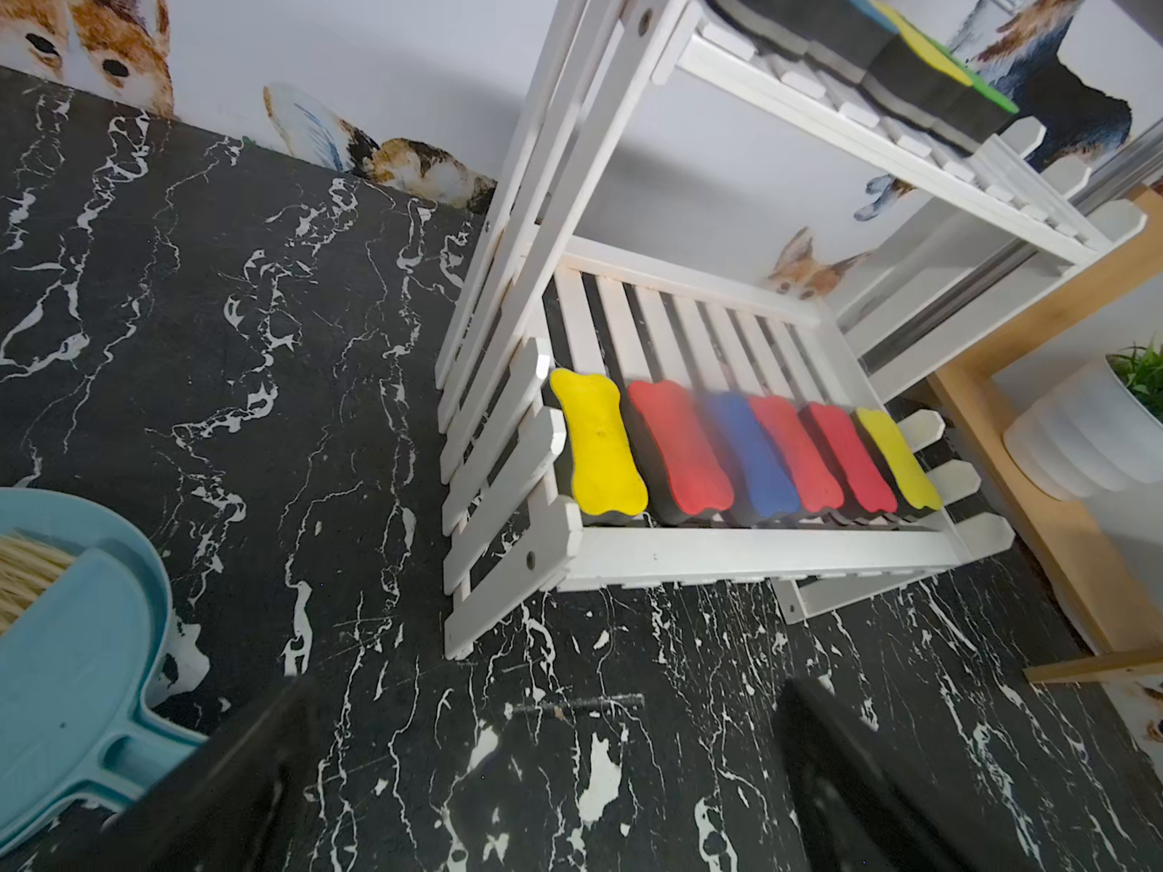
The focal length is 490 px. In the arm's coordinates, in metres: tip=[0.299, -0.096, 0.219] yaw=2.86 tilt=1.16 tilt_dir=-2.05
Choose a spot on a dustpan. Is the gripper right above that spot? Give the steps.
Dustpan: pixel (19, 678)
Where the gripper would land: (383, 774)
Offset right in the picture: about -0.157 m
Offset up in the picture: about 0.028 m
Picture right, in the arm's axes = (cos(yaw), sin(yaw)) = (cos(2.86), sin(2.86)) = (-0.961, 0.278)
Picture up, in the arm's axes = (-sin(yaw), cos(yaw)) = (-0.278, -0.961)
Move = offset right * picture right + offset up * picture up = -0.157 * (-0.961, 0.278) + 0.028 * (-0.278, -0.961) = (0.143, -0.071) m
Target = tip + move = (0.299, -0.096) + (0.143, -0.071) = (0.442, -0.167) m
Distance to move = sqrt(0.143^2 + (-0.071)^2) = 0.160 m
Lined up (within 0.02 m)? 0.160 >= 0.02, so no
